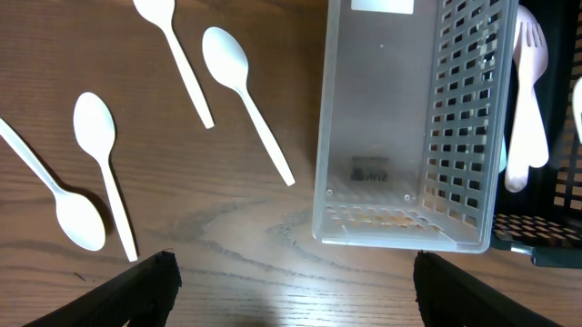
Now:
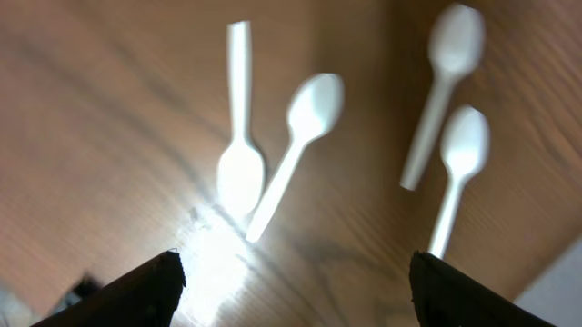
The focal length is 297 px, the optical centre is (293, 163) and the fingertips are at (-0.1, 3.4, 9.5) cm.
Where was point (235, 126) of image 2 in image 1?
[48, 186]
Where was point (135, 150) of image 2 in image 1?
out of view
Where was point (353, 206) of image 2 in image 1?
[185, 173]
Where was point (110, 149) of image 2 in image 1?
out of view
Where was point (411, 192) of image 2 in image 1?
[215, 126]
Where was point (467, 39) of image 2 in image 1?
out of view
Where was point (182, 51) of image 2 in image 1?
out of view
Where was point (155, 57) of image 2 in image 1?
out of view
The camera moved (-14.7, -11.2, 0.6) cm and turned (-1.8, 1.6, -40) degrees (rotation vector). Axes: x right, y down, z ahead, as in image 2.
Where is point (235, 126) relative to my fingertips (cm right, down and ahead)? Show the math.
In image 1: (48, 186)
Lens distortion: small
Without the rotation = (48, 186) rotated by (1.8, -1.6, 40) degrees = (80, 7)
Parallax in x = 80 - 235 = -155 px
Pixels from centre = 80 - 293 = -213 px
Depth = (focal length * move right - pixels from centre * move ahead) / parallax = (297 * (-14.7) - (-213) * 0.6) / (-155) = (-4365.9 - (-127.8)) / (-155) = -4238.1 / (-155) = 27.3 cm
Right of the camera = (x - centre x) * depth / focal length = (235 - 293) * 27.3 / 297 = -5.3 cm
Down from the camera = (y - centre y) * depth / focal length = (126 - 163) * 27.3 / 297 = -3.4 cm
Offset = (right, down, depth) - fingertips = (-5.3, -3.4, 27.3) - (-0.1, 3.4, 9.5) = (-5.2, -6.8, 17.8) cm
Between the fingers? no
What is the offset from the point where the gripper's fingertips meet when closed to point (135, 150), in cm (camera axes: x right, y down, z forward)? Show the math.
In image 1: out of view, so can't triangulate
Depth ~ 27.1 cm
Right of the camera = (x - centre x) * depth / focal length = (135 - 293) * 27.1 / 297 = -14.4 cm
Down from the camera = (y - centre y) * depth / focal length = (150 - 163) * 27.1 / 297 = -1.2 cm
Offset = (right, down, depth) - fingertips = (-14.4, -1.2, 27.1) - (-0.1, 3.4, 9.5) = (-14.3, -4.6, 17.6) cm
Between the fingers? no
